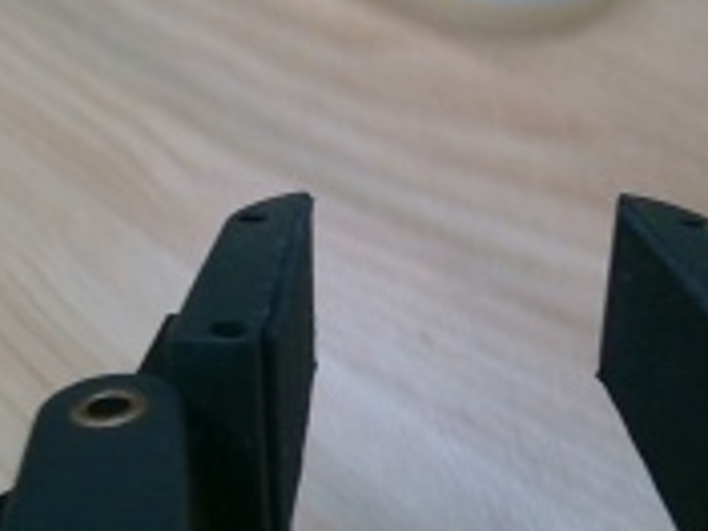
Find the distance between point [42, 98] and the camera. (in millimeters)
201mm

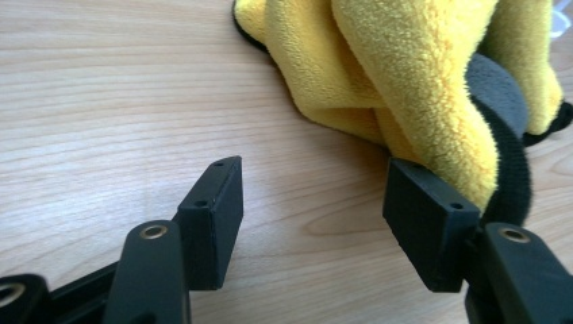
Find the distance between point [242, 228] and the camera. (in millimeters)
127mm

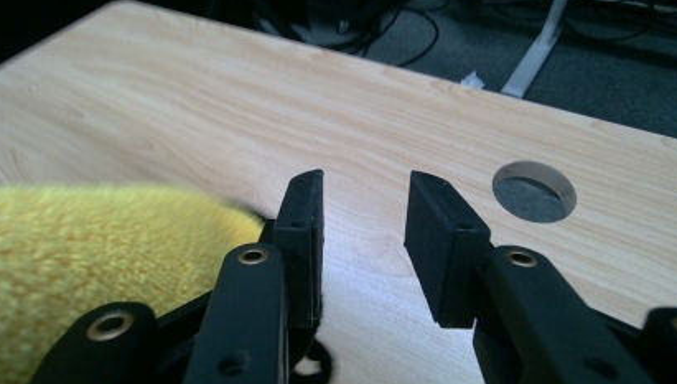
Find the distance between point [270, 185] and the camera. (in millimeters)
255mm

